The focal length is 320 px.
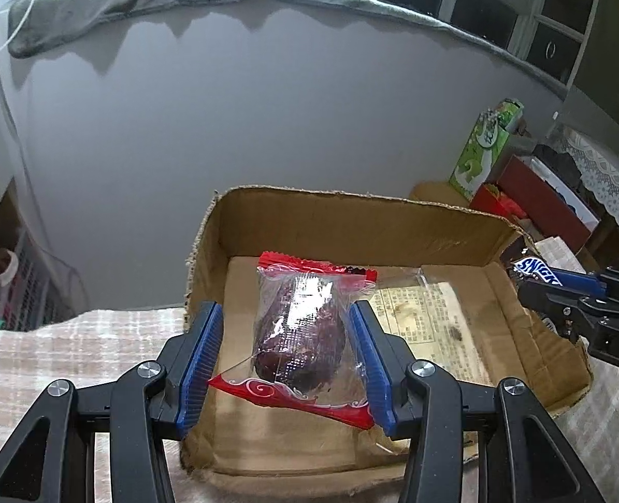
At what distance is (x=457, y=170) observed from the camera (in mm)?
856

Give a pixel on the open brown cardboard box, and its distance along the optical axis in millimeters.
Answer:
(344, 213), 222 millimeters

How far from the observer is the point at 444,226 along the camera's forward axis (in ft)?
0.795

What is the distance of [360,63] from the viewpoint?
52.1 centimetres

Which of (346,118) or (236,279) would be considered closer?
(236,279)

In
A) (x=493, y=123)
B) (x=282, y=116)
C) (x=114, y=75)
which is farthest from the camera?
(x=493, y=123)

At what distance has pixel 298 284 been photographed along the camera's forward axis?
12.1 centimetres

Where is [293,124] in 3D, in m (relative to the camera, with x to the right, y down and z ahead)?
(-0.029, -0.242, 0.574)

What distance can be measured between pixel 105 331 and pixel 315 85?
20.58 inches

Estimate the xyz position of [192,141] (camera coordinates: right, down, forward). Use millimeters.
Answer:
(-208, -197, 522)

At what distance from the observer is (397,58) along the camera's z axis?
0.535 meters

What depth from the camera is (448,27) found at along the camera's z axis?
1.655 feet

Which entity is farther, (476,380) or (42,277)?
(42,277)

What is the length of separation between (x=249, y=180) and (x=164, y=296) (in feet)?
1.390

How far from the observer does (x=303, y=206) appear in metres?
0.213

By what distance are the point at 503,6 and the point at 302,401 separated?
2157mm

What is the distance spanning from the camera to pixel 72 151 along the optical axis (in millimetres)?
435

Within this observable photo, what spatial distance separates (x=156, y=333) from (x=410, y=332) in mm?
157
